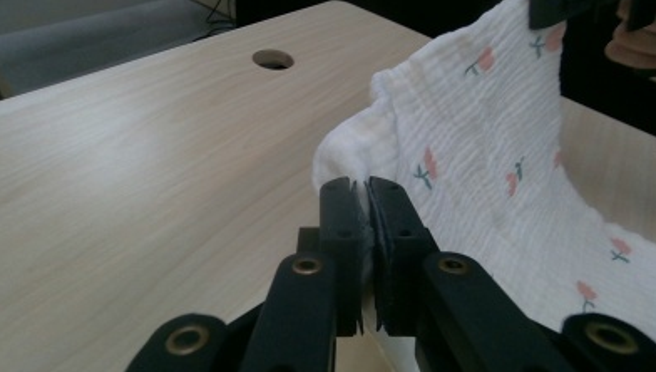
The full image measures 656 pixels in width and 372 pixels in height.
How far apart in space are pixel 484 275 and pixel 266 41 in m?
0.450

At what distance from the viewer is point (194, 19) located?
176.5 centimetres

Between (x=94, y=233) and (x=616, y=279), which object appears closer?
(x=94, y=233)

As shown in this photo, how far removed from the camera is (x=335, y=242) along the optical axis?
3.01 inches

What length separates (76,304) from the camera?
0.659 ft

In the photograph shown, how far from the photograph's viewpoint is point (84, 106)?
0.315 metres

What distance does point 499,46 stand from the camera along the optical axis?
0.219 metres

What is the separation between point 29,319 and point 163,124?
178 millimetres

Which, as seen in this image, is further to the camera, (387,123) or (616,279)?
(616,279)

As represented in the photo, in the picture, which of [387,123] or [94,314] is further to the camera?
[94,314]

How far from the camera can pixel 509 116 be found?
0.791 feet

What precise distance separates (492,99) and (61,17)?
4.918 feet

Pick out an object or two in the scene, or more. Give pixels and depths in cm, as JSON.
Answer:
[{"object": "cloth", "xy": [462, 141], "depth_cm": 21.3}]

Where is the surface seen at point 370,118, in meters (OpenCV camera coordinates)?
(0.017, -0.027, 0.144)

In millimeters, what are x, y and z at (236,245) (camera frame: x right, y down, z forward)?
(-62, 40, 245)

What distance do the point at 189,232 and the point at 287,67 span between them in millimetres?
256

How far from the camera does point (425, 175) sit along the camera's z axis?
0.190m

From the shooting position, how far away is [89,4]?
125.2 centimetres
